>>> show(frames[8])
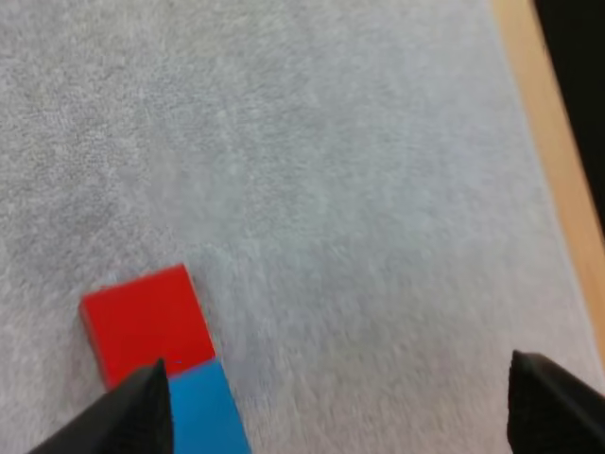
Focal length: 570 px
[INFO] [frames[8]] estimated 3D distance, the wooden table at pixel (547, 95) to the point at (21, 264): 33.8 cm
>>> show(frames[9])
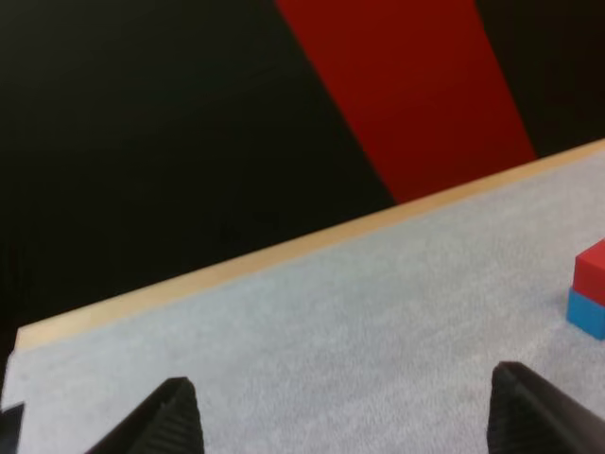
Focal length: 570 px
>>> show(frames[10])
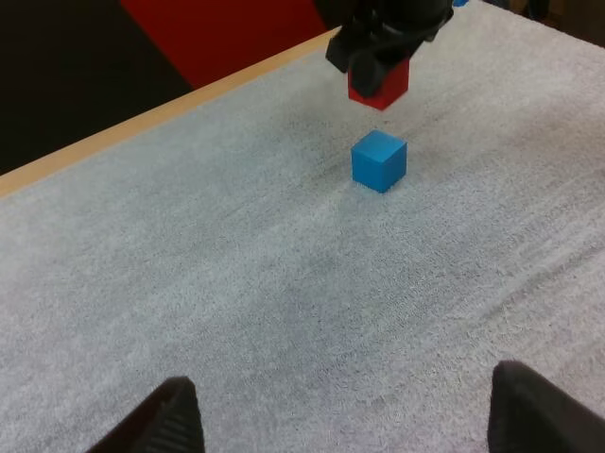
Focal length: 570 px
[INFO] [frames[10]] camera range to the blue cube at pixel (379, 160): 54.8 cm
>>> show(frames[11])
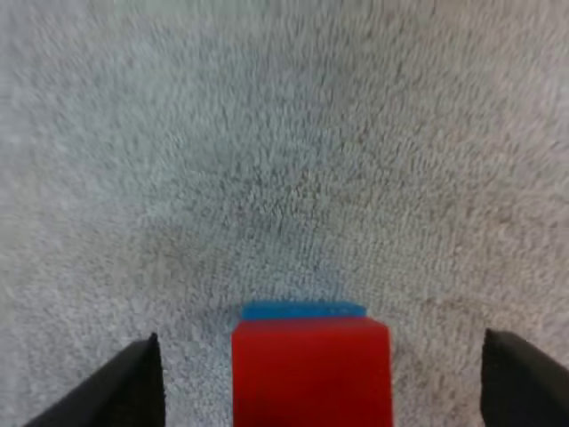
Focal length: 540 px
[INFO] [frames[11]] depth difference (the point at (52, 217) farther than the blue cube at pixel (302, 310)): 3.3 cm
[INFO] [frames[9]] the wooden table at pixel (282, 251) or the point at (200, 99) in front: the wooden table at pixel (282, 251)
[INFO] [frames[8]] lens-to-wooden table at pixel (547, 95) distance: 39.4 cm
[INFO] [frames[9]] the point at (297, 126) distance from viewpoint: 102.1 cm
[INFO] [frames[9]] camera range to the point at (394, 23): 96.5 cm
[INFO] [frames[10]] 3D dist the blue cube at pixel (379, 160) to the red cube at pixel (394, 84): 9.0 cm
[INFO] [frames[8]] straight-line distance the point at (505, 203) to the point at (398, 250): 8.7 cm
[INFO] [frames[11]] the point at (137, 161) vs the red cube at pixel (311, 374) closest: the red cube at pixel (311, 374)
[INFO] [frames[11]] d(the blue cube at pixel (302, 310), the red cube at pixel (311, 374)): 4.3 cm
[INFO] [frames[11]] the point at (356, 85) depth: 21.7 cm
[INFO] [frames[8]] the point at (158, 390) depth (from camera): 10.4 cm
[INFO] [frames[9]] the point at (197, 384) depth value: 58.1 cm
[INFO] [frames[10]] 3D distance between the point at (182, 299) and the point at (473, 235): 26.7 cm
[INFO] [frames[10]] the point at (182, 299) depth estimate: 50.6 cm
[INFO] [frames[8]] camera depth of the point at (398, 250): 31.9 cm
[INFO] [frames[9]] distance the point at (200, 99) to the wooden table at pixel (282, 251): 35.1 cm
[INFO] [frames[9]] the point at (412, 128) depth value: 108.7 cm
